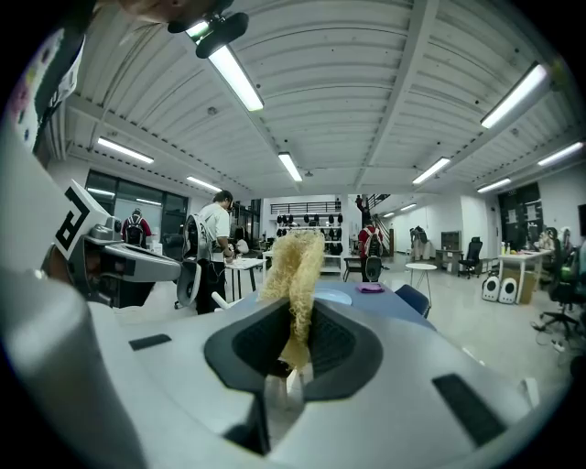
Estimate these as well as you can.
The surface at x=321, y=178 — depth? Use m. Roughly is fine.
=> 3.74 m
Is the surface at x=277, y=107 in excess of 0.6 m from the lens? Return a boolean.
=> True
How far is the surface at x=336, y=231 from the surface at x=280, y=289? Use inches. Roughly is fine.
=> 147 in
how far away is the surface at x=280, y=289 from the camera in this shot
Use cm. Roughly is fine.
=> 11 cm
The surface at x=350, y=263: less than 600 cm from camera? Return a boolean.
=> True
